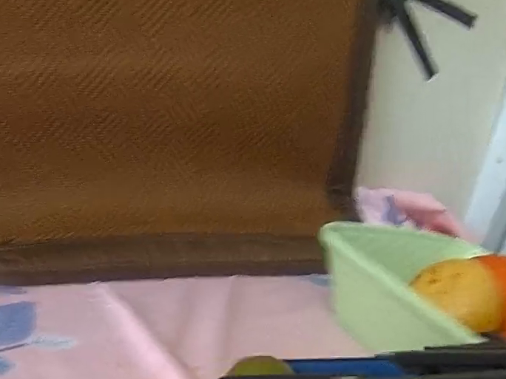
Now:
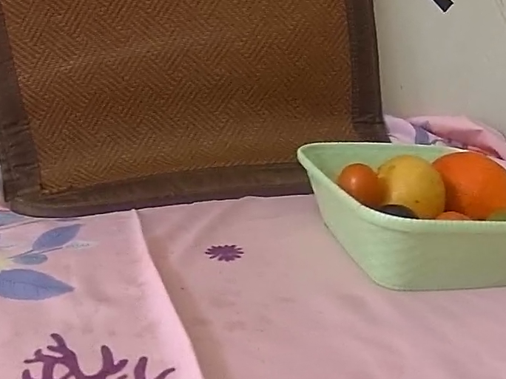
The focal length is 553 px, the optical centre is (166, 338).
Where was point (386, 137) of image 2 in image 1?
[357, 212]
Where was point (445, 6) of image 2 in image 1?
[430, 74]
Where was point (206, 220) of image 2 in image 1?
[213, 313]
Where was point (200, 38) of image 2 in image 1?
[191, 65]
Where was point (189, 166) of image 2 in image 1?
[151, 225]
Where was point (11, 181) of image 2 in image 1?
out of view
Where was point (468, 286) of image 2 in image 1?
out of view
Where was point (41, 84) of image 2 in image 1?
out of view
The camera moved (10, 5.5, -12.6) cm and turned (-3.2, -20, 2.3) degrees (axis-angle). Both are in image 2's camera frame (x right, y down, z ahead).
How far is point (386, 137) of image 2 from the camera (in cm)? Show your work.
Match in image 1: (357, 212)
Lens distortion: too large to triangulate
Depth ≈ 51.9 cm
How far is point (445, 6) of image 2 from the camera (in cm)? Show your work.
Match in image 1: (430, 74)
Lens distortion: too large to triangulate
Depth ≈ 47.1 cm
